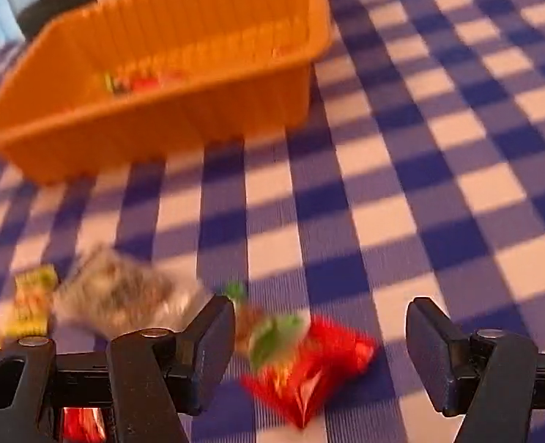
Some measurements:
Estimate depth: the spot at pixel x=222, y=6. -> Estimated at 0.463 m.
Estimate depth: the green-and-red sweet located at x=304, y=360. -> Estimated at 0.201 m.
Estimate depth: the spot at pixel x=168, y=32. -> Estimated at 0.481 m.
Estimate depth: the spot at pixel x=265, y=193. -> Estimated at 0.311 m.
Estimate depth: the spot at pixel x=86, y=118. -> Estimated at 0.322 m.
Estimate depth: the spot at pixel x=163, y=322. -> Estimated at 0.241 m.
